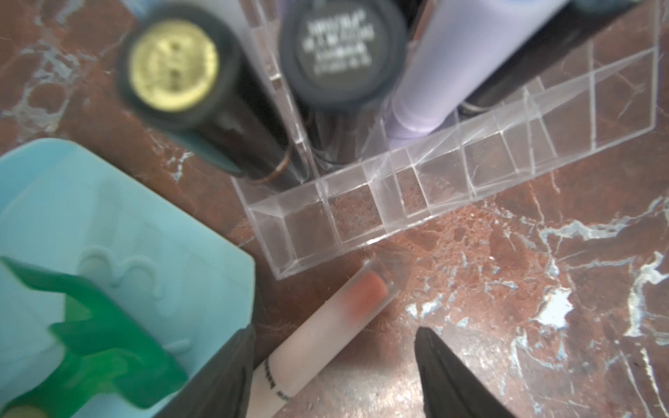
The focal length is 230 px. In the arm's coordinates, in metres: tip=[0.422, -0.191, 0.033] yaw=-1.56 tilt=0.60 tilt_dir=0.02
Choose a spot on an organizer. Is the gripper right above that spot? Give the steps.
Organizer: at (584, 108)
Where the gripper would land: (333, 336)
Error right in the image ≈ 0.133 m
Error up in the image ≈ 0.103 m
Image right, in the arm's axes = (cos(yaw), sin(yaw)) = (cos(-1.56), sin(-1.56)) = (0.011, -1.000)
Image up, in the arm's axes = (-sin(yaw), cos(yaw)) = (1.000, 0.011)
Move = error right * image right + error up * image up = 0.133 * (0.011, -1.000) + 0.103 * (1.000, 0.011) = (0.104, -0.132) m
Target = tip + move = (0.422, -0.191) + (0.104, -0.132) = (0.526, -0.323) m
Length of the move = sqrt(0.104^2 + (-0.132)^2) = 0.168 m
Lined up (within 0.02 m)? 0.168 >= 0.02, so no
